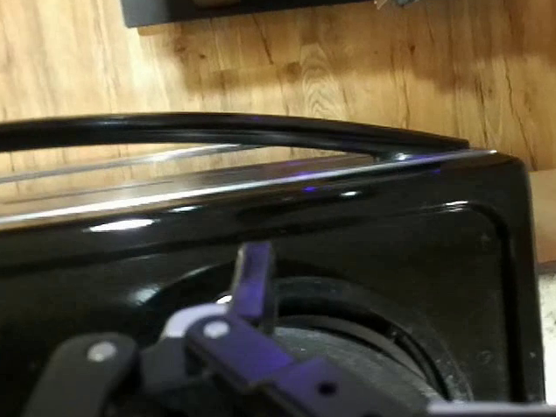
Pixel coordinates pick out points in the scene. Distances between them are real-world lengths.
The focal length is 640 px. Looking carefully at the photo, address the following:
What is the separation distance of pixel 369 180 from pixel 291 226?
0.190 feet

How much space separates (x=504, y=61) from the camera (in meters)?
1.28

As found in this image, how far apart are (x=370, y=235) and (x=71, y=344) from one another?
31.6 centimetres

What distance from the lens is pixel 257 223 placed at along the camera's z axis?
0.41 meters

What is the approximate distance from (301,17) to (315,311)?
0.95 meters

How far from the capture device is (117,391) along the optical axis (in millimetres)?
101

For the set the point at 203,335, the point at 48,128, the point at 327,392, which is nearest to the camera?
the point at 327,392

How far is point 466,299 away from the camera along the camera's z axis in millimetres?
419

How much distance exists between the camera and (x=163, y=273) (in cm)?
40.8

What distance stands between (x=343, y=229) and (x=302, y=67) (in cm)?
90.5

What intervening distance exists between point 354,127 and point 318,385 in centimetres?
39.8

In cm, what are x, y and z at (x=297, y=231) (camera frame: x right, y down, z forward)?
(1.3, 1.5, 40.9)

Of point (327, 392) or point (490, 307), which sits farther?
point (490, 307)

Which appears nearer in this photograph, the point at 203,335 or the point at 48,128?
the point at 203,335

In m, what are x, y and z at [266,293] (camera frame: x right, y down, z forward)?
(-0.002, 0.018, 0.134)

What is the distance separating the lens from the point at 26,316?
0.41 metres

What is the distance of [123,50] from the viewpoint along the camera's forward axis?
4.095 ft

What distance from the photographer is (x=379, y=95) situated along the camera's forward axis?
1281 millimetres

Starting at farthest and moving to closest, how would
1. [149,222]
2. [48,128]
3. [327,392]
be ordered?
[48,128]
[149,222]
[327,392]

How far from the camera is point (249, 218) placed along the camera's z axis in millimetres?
403

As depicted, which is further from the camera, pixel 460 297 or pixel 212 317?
pixel 460 297

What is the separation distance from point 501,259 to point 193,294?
0.663ft

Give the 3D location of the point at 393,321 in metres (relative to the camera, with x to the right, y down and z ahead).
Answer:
(0.075, 0.074, 0.411)
